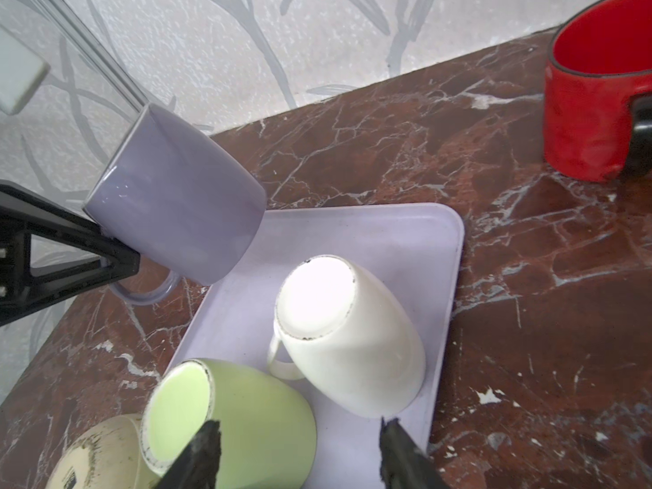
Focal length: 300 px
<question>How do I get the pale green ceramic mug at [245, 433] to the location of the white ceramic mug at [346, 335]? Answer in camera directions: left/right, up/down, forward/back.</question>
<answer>right: 5.5 cm, up: 5.9 cm, back: 2.4 cm</answer>
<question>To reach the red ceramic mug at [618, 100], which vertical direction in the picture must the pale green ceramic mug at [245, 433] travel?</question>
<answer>up</answer>
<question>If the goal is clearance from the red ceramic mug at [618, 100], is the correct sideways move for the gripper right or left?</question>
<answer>left</answer>
